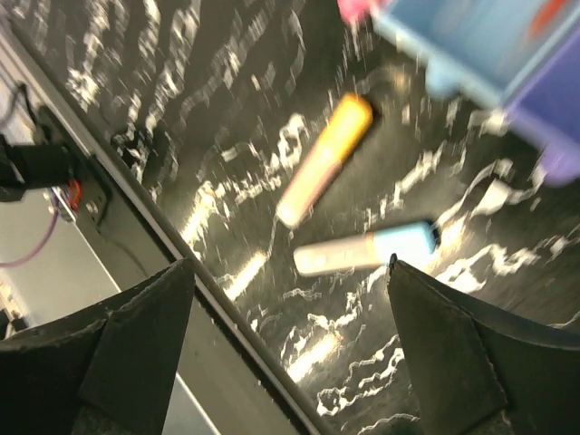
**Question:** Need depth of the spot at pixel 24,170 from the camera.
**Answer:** Approximately 436 millimetres

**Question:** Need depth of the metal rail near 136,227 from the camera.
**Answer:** Approximately 449 millimetres

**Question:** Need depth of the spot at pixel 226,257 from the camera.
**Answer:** Approximately 374 millimetres

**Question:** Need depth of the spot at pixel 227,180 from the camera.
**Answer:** Approximately 350 millimetres

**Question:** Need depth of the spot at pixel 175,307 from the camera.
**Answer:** Approximately 125 millimetres

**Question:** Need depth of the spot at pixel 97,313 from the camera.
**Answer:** Approximately 90 millimetres

